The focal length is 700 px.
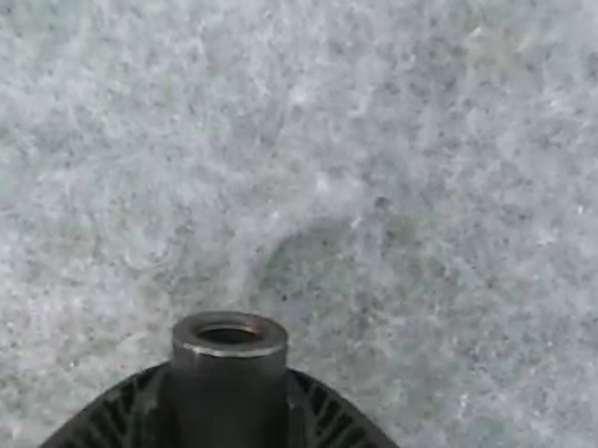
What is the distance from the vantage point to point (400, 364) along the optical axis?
135mm

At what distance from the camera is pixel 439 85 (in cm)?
14.0

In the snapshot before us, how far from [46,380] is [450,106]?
93 mm

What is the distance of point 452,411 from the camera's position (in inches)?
5.35

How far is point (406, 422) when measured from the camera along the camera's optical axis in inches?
5.30

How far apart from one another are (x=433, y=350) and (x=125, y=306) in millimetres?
60

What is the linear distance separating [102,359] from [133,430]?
1.09 inches

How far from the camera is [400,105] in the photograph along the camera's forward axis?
139 mm

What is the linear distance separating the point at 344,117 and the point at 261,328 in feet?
0.150

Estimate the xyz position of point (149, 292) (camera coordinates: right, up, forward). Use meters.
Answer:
(-0.028, -0.013, 0.130)

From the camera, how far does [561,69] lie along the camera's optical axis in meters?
0.143

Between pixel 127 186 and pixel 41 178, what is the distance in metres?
0.016

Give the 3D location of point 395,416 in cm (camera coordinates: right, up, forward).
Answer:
(1.9, -3.7, 13.5)

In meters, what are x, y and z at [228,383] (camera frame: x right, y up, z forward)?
(-0.011, -0.024, 0.106)

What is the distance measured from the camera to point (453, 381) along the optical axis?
13.6 cm

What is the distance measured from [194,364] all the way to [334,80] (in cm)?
6.2

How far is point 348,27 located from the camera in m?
0.139

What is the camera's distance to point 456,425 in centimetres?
13.6
